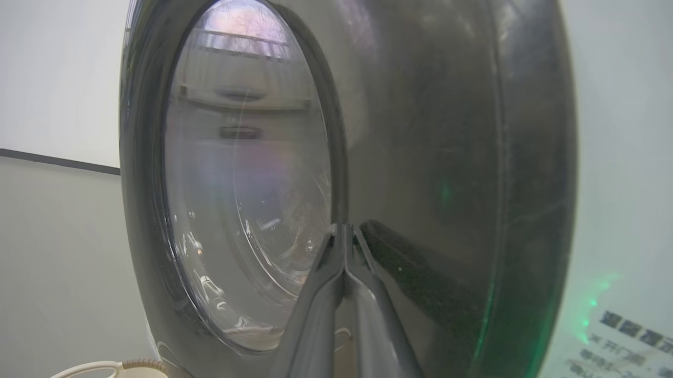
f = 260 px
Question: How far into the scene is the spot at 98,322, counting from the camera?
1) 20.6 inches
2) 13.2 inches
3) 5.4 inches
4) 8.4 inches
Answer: 1

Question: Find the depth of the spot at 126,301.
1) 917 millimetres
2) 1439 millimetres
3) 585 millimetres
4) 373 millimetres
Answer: 3

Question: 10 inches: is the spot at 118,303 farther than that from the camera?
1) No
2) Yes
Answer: 2

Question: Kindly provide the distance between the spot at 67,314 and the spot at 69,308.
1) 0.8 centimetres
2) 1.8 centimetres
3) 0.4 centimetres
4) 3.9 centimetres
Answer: 2

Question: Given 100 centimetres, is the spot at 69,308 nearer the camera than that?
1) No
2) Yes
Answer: 2

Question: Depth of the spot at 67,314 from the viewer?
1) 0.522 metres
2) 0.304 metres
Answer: 1

